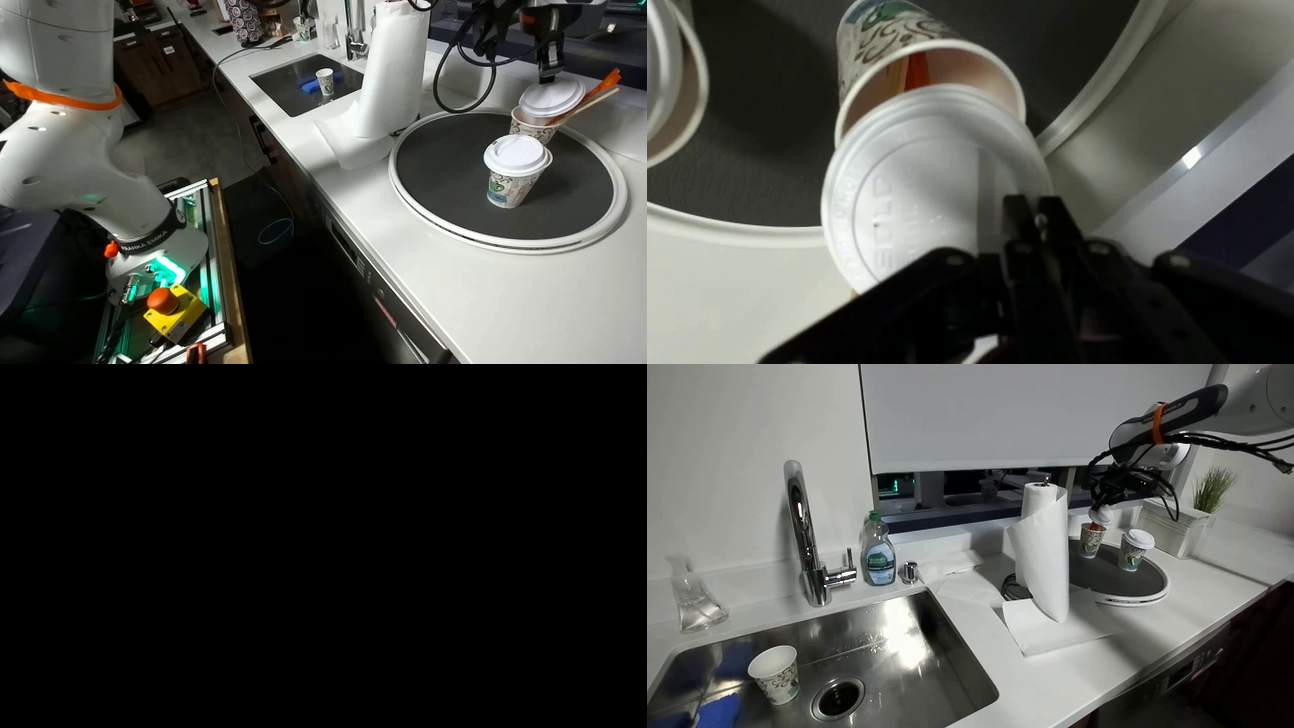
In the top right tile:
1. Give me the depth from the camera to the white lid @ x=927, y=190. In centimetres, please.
The white lid @ x=927, y=190 sits about 17.2 centimetres away.
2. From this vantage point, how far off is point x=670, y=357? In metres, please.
I'd estimate 0.426 metres.
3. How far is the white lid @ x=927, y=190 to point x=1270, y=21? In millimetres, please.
Best guess: 300 millimetres.
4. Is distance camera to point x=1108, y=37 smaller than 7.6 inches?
no
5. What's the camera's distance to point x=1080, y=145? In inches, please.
Depth: 15.6 inches.
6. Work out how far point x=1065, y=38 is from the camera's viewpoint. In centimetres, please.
The depth is 34.3 centimetres.
